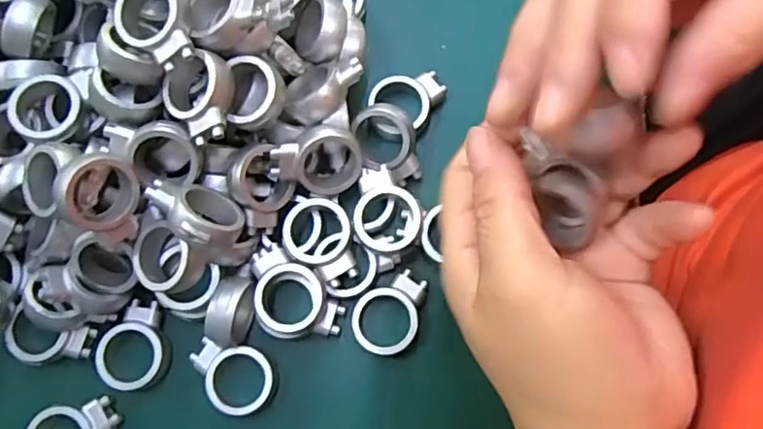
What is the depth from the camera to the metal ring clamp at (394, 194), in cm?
24.1
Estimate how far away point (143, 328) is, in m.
0.24
